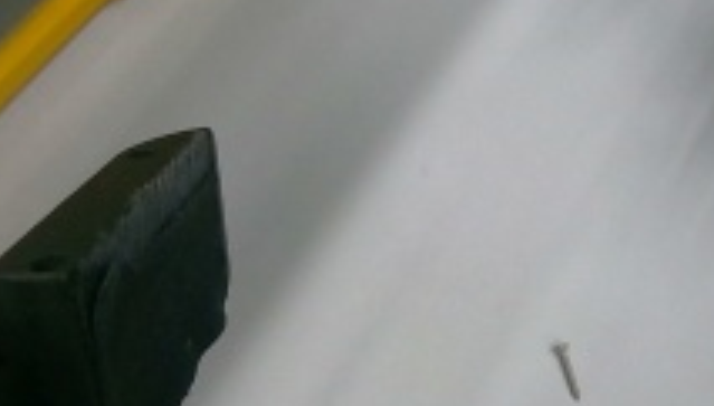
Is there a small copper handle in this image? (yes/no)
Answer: No.
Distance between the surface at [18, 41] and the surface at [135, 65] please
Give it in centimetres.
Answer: 4.7
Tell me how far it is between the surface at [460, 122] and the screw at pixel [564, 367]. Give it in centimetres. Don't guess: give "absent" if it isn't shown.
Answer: 12.2
